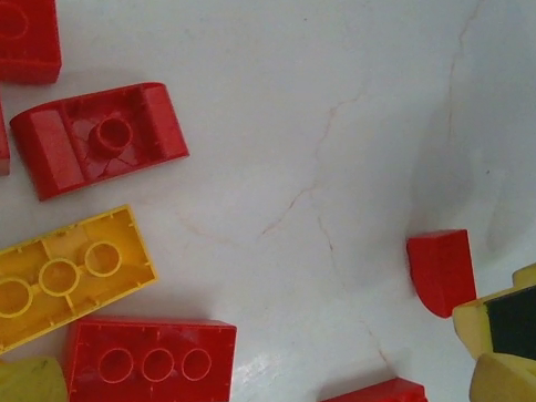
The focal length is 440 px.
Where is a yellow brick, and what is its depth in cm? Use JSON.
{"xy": [11, 295], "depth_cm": 14.4}
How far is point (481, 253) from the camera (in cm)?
30.9
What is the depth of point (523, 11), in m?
0.358
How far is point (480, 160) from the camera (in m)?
0.315
